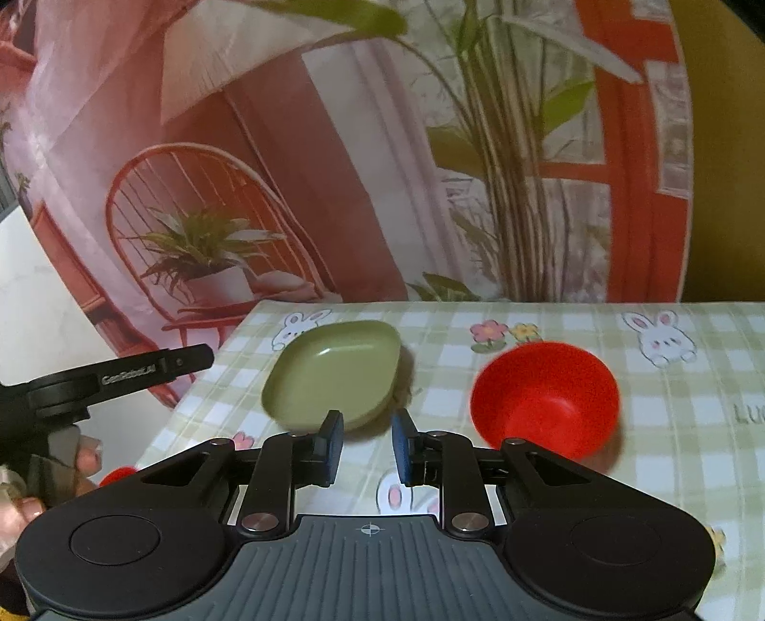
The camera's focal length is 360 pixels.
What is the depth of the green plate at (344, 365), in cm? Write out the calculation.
Actual size ≈ 14.3 cm
Edge pixels: (267, 379), (396, 374)
Apparent size = √((396 - 267)² + (379 - 374)²) = 129 px
Depth = focal length · actual size / apparent size = 360 · 14.3 / 129 = 39.9 cm
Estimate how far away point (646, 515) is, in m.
0.046
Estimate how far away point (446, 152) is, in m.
0.340
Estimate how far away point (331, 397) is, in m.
0.372
